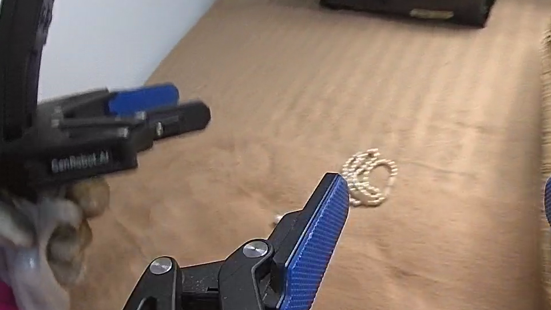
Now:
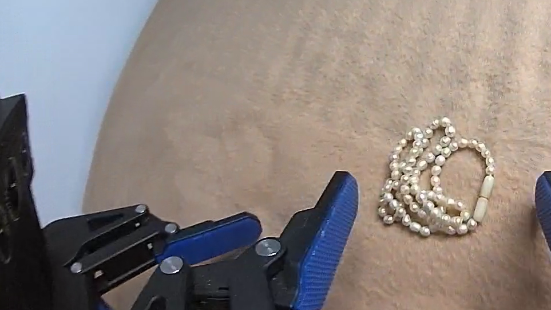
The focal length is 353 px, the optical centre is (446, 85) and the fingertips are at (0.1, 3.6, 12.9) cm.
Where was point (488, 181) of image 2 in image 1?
[391, 179]
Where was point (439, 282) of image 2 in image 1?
[358, 229]
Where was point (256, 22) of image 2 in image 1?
[261, 83]
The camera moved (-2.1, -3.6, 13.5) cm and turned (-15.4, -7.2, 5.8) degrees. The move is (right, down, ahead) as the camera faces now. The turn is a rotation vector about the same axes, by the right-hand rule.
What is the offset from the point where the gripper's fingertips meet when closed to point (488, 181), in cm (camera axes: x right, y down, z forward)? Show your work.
In image 1: (391, 179)
Lens distortion: small
Corrected for the turn = (391, 179) rotated by (15.4, 7.2, -5.8) degrees = (442, 84)
Shift in y = 84 − 181 = -97 px
Pixels from centre = 84 − 85 = -1 px
Depth = (focal length × move down − pixels from centre × move ahead) ÷ shift = (353 × (-3.6) − (-1) × 13.5) ÷ (-97) = (-1270.8 − (-13.5)) ÷ (-97) = -1257.3 ÷ (-97) = 13.0 cm
Right of the camera = (x − centre x) × depth ÷ focal length = (488 − 446) × 13.0 ÷ 353 = 1.5 cm
Down from the camera = (y − centre y) × depth ÷ focal length = (181 − 85) × 13.0 ÷ 353 = 3.5 cm
Offset = (right, down, depth) − fingertips = (1.5, 3.5, 13.0) − (0.1, 3.6, 12.9) = (1.4, -0.1, 0.1) cm
Between the fingers? yes
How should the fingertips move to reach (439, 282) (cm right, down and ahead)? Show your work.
In image 1: (358, 229)
Lens distortion: large, but it has little effect on this depth
Corrected for the turn = (358, 229) rotated by (15.4, 7.2, -5.8) degrees = (417, 130)
Shift in y = 130 − 282 = -152 px
Pixels from centre = 130 − 85 = 45 px
Depth = (focal length × move down − pixels from centre × move ahead) ÷ shift = (353 × (-3.6) − 45 × 13.5) ÷ (-152) = (-1270.8 − 607.5) ÷ (-152) = -1878.3 ÷ (-152) = 12.4 cm
Right of the camera ≈ -0.3 cm
Down from the camera ≈ 7.7 cm
Offset = (right, down, depth) − fingertips = (-0.3, 7.7, 12.4) − (0.1, 3.6, 12.9) = (-0.4, 4.1, -0.5) cm
Between the fingers? no
